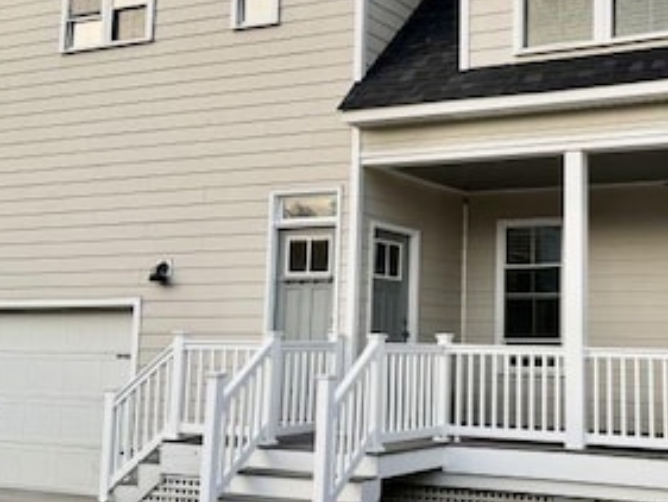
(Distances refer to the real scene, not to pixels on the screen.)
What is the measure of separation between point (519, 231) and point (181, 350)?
11.8ft

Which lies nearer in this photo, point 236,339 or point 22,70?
point 236,339

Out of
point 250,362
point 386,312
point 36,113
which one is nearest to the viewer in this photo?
point 250,362

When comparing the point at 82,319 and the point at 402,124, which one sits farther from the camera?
the point at 82,319

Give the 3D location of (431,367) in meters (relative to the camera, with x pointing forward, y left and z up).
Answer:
(8.45, -0.84, -1.00)

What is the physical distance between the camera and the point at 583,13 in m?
8.52

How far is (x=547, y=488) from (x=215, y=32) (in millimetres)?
5851

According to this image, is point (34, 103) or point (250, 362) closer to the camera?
point (250, 362)

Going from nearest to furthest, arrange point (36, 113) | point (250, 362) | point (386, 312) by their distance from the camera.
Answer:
1. point (250, 362)
2. point (386, 312)
3. point (36, 113)

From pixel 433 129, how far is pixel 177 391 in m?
3.34

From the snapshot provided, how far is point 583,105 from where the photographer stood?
781 cm

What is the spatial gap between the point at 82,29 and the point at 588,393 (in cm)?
707

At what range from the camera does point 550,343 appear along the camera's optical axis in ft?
32.4

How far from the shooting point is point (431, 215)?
33.6 ft

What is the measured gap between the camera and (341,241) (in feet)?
30.8

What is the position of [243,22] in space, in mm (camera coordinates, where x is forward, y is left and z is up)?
(10430, 927, 2394)

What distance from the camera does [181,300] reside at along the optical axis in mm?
10498

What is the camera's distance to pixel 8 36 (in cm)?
1221

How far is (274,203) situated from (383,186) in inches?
44.1

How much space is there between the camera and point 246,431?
8.20 metres

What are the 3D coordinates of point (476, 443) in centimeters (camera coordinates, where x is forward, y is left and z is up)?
(834, -121, -163)

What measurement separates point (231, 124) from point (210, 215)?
3.12ft

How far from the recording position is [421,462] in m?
8.04
